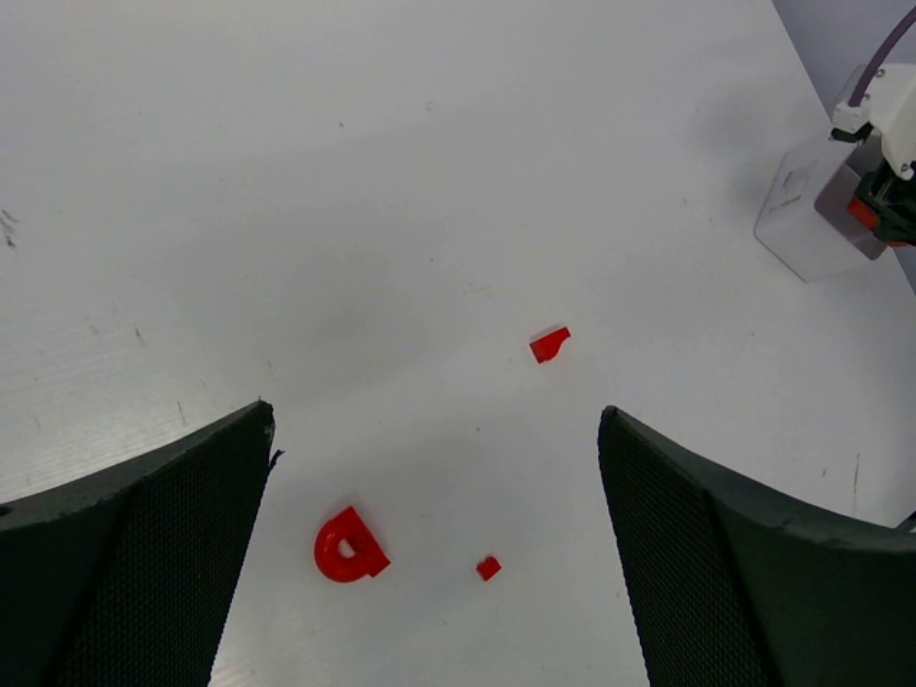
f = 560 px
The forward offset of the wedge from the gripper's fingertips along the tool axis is 22.2cm.
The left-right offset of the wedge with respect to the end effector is 8.2cm right.
